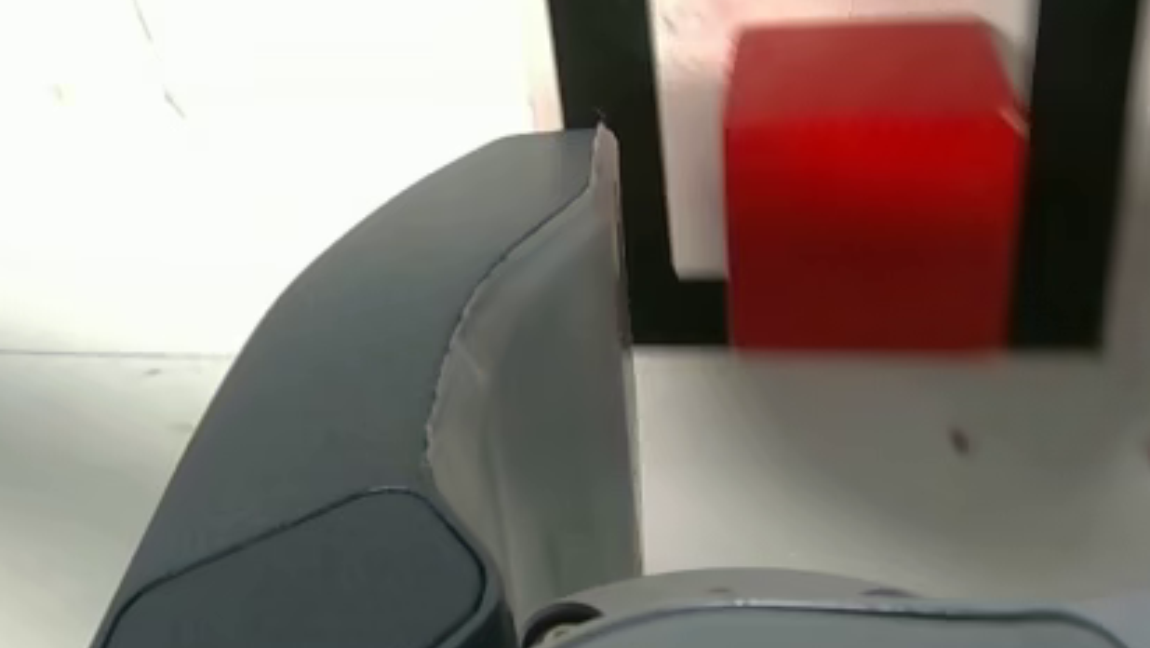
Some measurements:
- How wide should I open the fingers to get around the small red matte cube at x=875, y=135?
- 40 millimeters.
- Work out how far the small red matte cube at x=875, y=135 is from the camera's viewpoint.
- 148 millimeters.
